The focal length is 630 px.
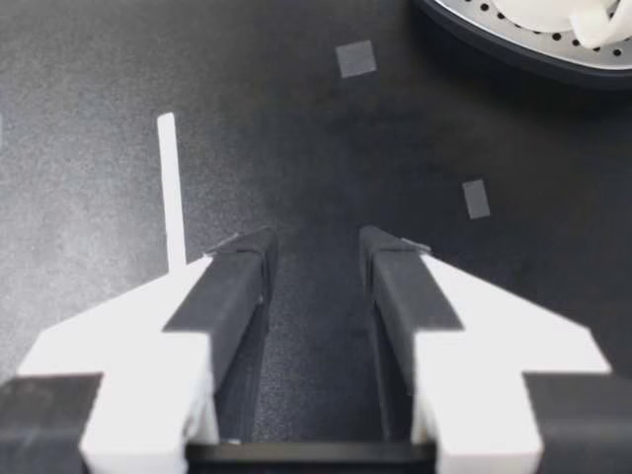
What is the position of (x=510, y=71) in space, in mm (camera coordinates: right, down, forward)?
(102, -90, 325)

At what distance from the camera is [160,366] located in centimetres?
6.3

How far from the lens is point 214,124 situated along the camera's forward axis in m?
0.339

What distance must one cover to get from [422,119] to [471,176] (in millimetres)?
39

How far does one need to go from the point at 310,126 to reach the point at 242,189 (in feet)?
0.160

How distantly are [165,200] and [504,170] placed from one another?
0.175m

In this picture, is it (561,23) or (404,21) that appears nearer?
(561,23)

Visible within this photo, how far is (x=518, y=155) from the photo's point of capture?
313 mm

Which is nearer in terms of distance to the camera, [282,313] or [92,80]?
[282,313]

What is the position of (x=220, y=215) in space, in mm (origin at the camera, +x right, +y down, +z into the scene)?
(-48, -16, 327)

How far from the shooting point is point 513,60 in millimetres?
303

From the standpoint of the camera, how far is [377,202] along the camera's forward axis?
0.317 meters

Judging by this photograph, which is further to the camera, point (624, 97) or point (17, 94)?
point (17, 94)

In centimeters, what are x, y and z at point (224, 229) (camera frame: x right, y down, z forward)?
(-4.6, -0.8, 32.5)

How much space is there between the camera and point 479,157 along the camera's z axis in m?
0.316

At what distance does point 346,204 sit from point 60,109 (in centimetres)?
17.2

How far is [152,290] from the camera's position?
0.277 ft

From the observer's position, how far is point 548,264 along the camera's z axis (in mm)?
299

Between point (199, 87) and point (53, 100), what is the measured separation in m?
0.086

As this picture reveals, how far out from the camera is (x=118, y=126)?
1.138 feet

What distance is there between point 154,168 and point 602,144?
23.0 cm
